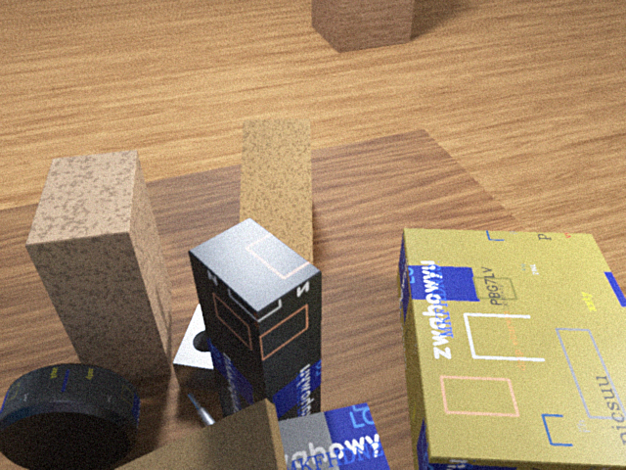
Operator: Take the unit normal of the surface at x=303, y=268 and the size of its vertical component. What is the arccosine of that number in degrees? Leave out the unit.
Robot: 0
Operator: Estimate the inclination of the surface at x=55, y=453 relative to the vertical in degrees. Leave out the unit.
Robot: 0
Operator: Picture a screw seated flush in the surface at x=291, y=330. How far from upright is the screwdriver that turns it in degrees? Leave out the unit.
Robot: 90
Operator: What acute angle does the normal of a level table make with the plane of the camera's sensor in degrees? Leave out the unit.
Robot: 41
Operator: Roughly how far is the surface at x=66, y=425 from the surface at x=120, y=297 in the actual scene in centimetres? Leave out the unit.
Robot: 8.6
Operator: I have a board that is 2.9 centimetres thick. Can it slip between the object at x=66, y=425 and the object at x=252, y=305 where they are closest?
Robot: Yes.
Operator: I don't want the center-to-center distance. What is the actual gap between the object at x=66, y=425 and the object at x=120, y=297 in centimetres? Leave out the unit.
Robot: 3.8
